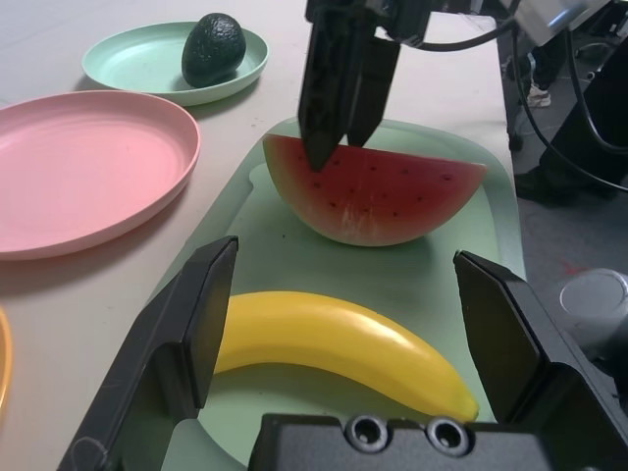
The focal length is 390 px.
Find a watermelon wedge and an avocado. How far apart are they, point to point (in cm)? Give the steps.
Watermelon wedge: pixel (371, 198), depth: about 22.6 cm
Avocado: pixel (214, 48), depth: about 38.7 cm
Difference across the image: about 21.5 cm
Depth difference = 38.7 - 22.6 = 16.1 cm
Total distance = sqrt(difference across the image^2 + depth difference^2) = sqrt(21.5^2 + 16.1^2) = 26.9 cm
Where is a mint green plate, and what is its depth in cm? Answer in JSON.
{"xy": [138, 59], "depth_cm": 45.2}
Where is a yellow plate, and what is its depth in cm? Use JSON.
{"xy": [5, 333], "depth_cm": 18.9}
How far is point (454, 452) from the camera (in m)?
0.057
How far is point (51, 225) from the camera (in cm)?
26.2
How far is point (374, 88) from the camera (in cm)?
25.0
